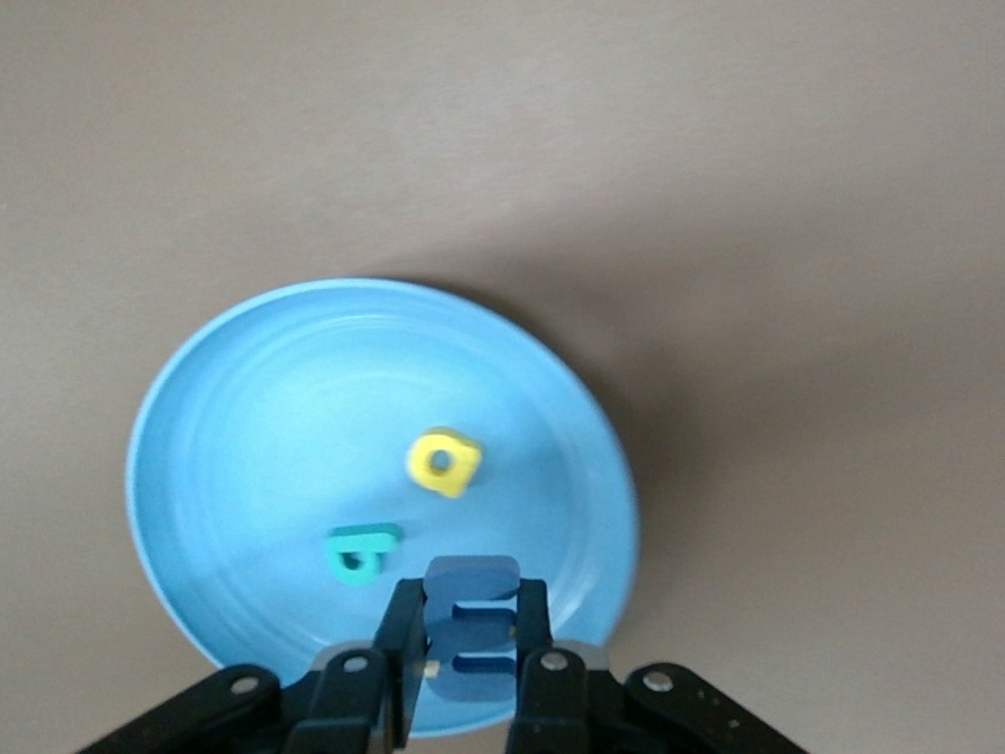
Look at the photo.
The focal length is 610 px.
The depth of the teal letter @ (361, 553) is 25.3 cm.
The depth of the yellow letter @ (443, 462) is 24.2 cm.
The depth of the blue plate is 24.2 cm.
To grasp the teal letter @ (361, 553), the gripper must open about 2.5 cm.
